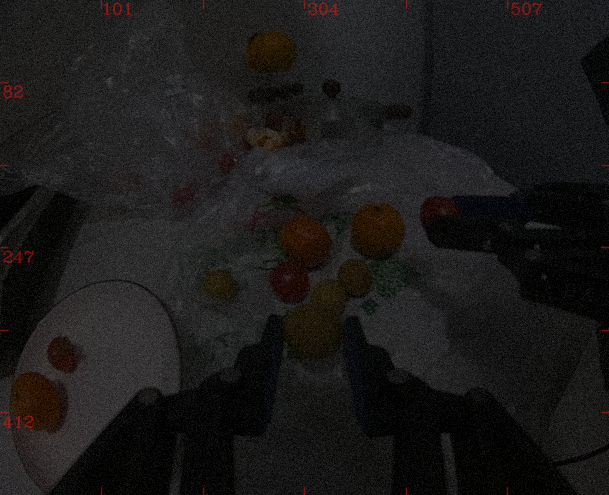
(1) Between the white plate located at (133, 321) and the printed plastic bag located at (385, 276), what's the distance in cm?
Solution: 19.8
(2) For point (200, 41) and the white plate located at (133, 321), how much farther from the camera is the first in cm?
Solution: 25.5
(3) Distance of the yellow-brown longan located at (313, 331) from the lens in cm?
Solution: 10.8
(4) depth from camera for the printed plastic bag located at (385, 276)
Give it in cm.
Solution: 21.0
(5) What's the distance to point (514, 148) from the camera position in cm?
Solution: 40.9
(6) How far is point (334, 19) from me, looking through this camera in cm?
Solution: 51.1
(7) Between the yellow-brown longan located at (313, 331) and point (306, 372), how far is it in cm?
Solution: 6.3
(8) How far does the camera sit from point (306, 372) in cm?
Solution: 15.5
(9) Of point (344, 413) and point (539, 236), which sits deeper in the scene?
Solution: point (344, 413)
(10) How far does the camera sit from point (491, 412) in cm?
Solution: 5.2
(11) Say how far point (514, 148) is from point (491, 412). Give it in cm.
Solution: 57.3
